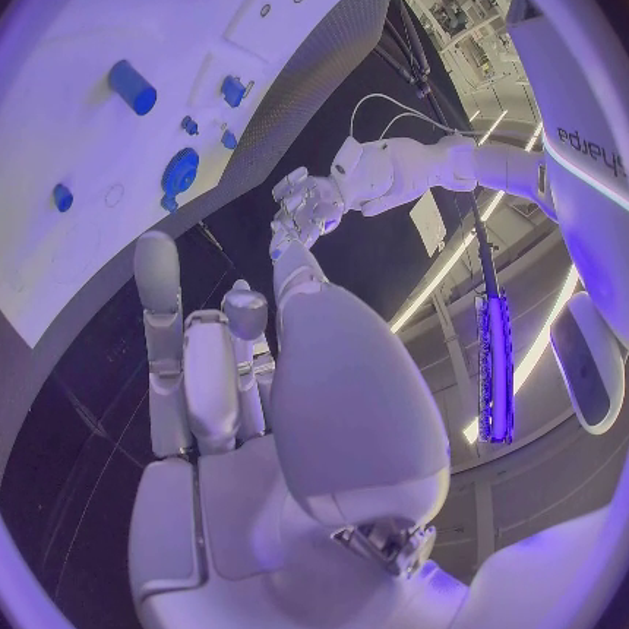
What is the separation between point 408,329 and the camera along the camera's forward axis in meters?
3.37

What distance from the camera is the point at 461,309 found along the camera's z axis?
8.497 ft

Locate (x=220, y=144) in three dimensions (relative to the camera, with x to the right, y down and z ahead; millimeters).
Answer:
(-154, -230, 259)

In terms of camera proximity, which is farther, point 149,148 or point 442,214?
point 442,214

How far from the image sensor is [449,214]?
111.7cm

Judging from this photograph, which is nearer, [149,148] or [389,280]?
[149,148]

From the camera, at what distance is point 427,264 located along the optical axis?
3.935 feet

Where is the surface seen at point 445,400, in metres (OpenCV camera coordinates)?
(1.965, 1.014, 2.500)

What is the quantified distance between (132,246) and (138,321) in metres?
0.63

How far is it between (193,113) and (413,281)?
135.4 centimetres

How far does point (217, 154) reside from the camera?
27.7 centimetres

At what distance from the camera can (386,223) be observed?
3.524ft

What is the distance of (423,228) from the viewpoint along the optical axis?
1.09m

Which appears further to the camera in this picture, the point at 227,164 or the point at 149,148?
the point at 227,164

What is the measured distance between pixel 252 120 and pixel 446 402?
329.3cm

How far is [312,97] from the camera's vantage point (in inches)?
16.50

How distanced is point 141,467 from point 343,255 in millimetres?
1282

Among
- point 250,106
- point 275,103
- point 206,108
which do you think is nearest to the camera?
point 206,108

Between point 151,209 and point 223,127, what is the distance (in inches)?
5.46

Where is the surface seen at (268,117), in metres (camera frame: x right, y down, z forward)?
(-0.093, -0.338, 0.334)

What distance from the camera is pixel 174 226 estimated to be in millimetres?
319

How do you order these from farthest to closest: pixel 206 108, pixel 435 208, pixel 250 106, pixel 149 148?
pixel 435 208 → pixel 250 106 → pixel 206 108 → pixel 149 148

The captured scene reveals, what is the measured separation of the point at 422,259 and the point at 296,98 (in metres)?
1.13
